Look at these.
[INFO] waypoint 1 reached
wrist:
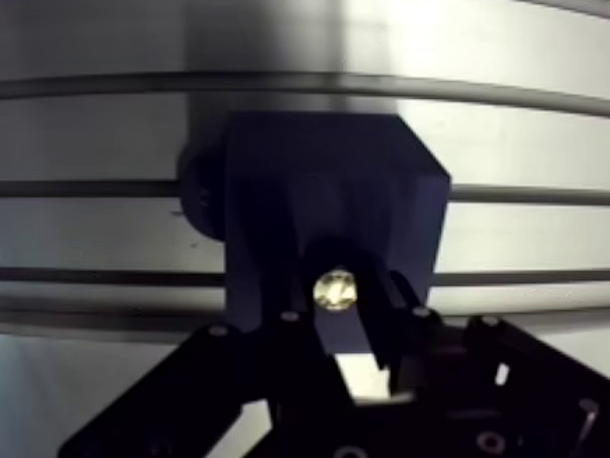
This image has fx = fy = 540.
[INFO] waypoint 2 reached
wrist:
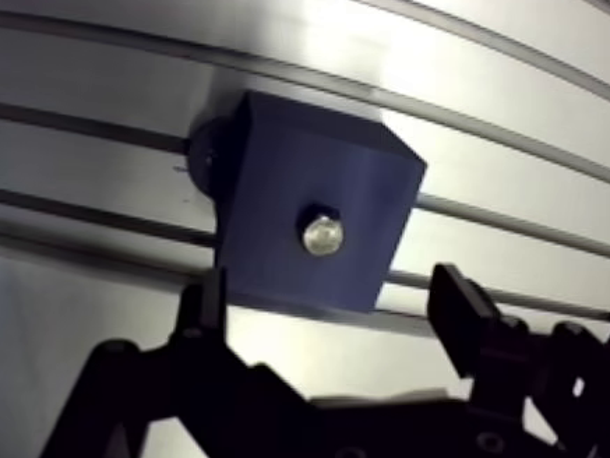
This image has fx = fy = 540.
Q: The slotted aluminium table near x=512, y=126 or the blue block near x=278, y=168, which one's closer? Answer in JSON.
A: {"result": "blue block"}
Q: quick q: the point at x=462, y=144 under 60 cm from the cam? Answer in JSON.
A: {"result": true}
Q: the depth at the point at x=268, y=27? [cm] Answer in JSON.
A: {"result_cm": 25.1}
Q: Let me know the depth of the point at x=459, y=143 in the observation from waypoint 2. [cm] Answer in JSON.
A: {"result_cm": 29.0}
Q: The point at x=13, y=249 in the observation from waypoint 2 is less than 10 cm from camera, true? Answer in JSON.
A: {"result": false}
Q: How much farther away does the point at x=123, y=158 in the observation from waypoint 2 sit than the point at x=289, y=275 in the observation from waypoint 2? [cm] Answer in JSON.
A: {"result_cm": 4.0}
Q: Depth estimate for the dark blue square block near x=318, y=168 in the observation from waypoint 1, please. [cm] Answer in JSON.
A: {"result_cm": 17.3}
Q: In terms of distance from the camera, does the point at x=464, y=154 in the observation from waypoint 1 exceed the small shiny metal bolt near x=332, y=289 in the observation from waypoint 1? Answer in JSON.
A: {"result": true}
